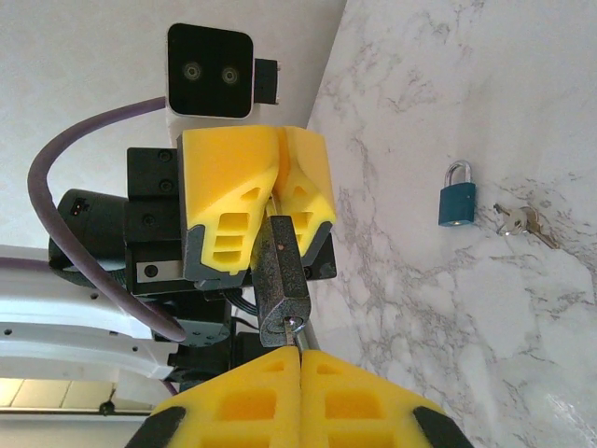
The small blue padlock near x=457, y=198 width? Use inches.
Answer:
That'd be about 0.9 inches.
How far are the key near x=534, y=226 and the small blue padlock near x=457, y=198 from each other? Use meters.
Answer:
About 0.050 meters, straight-line.
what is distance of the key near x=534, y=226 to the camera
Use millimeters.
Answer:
The camera is 186 millimeters from the key near x=534, y=226.
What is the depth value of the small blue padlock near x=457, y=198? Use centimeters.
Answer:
I'd say 22.8 centimeters.
